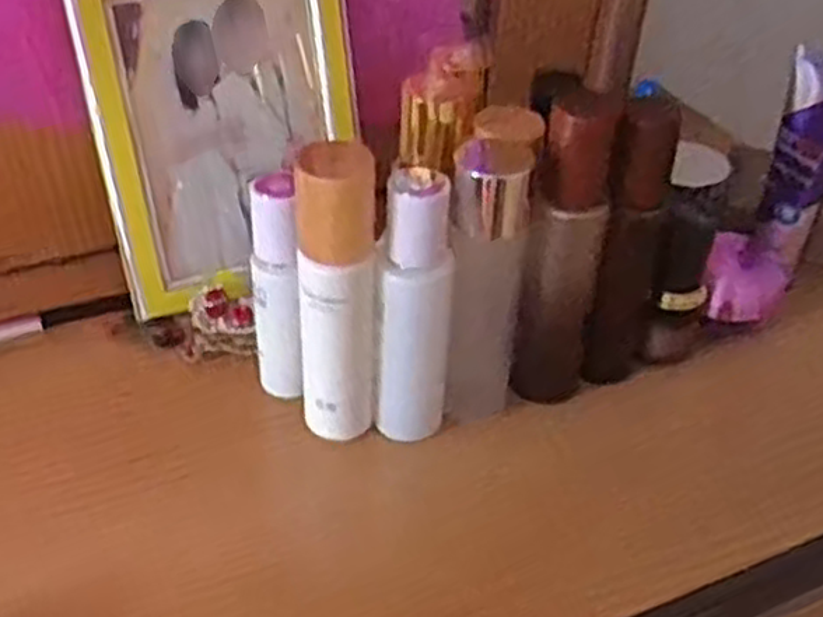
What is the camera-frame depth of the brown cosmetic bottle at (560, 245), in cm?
55.6
